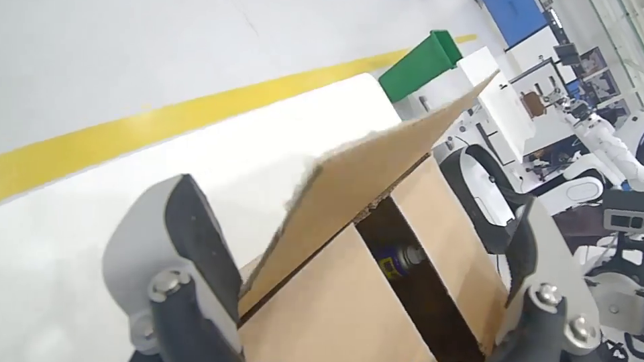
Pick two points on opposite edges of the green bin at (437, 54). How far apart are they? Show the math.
True span ≈ 20.4 cm
Edge pixels: (410, 51), (428, 81)
Span in the image = √((428 − 410)² + (81 − 51)²) = 35 px
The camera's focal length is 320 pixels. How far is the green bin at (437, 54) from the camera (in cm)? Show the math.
Distance = focal length × true span / span in the image = 320 × 20.4 / 35 = 186.5 cm
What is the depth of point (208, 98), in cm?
112.7
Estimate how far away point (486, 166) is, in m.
1.957
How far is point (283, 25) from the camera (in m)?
1.598
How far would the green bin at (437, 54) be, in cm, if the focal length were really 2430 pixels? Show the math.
Distance = focal length × true span / span in the image = 2430 × 20.4 / 35 = 1416.3 cm
